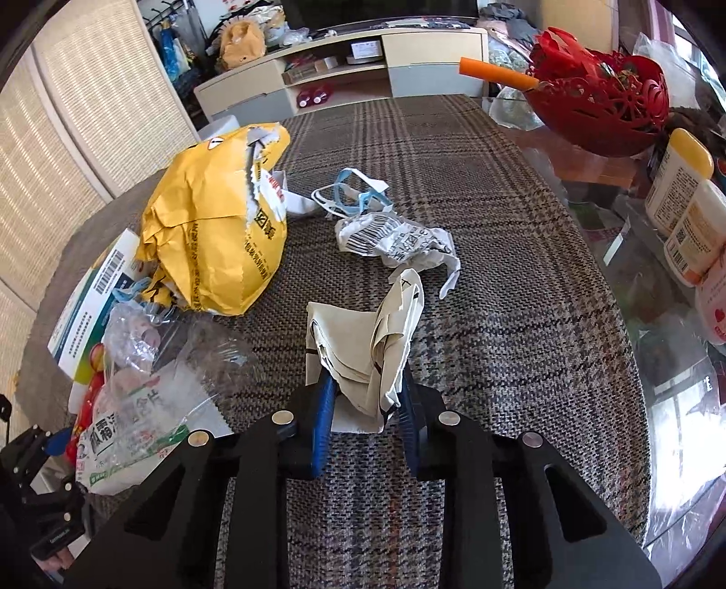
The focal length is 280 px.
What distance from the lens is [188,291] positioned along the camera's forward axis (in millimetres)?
120

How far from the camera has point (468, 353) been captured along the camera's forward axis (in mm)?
127

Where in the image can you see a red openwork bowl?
(598, 105)

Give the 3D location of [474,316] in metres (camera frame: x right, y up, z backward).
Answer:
(0.058, -0.010, -0.135)

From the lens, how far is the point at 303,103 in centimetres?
120.2

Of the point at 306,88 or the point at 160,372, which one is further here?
the point at 306,88

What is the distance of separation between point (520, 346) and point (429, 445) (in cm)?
8.3

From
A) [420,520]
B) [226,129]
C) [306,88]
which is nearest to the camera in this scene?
[420,520]

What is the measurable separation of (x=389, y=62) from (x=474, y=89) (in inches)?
17.02

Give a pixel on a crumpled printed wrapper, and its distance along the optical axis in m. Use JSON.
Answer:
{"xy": [394, 239], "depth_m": 0.145}

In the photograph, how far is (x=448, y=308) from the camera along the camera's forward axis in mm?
144

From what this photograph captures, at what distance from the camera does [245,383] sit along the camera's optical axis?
5.59 inches

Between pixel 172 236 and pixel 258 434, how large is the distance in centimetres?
9.8

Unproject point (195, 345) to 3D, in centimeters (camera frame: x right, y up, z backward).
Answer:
(-11.2, -3.2, -16.3)

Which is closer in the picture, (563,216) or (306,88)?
(563,216)

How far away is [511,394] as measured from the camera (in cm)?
11.2

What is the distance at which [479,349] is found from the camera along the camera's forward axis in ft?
0.413

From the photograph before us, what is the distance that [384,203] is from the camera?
0.557 ft

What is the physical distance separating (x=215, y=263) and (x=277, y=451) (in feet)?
0.285
